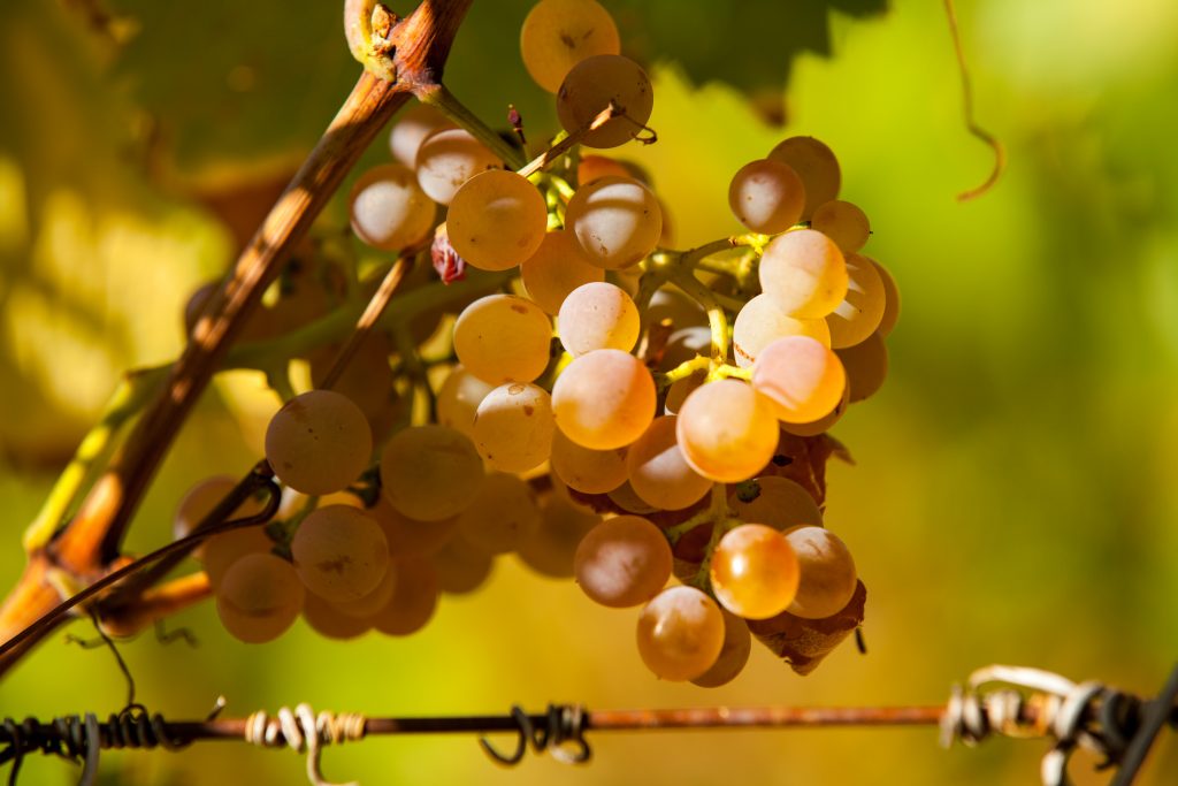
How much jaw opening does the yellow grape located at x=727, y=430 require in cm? 1.4
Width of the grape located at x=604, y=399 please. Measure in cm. 1.4
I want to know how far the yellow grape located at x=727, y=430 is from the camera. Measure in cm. 22.4
